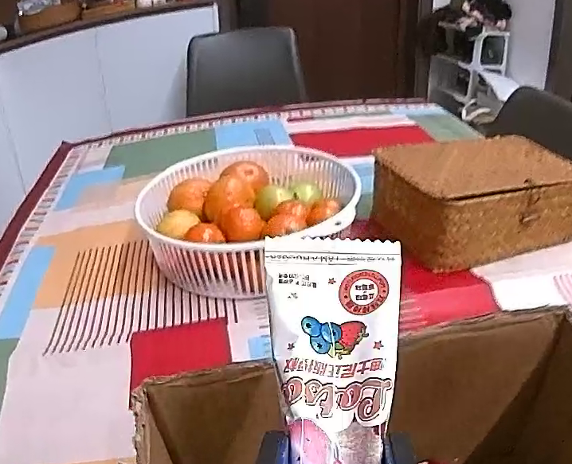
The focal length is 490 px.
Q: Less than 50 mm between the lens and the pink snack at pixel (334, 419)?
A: nope
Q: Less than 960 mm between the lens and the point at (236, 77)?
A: nope
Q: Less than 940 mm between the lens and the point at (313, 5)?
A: nope
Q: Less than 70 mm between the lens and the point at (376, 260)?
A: nope
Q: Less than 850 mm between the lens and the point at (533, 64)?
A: nope
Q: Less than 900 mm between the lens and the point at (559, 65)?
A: nope
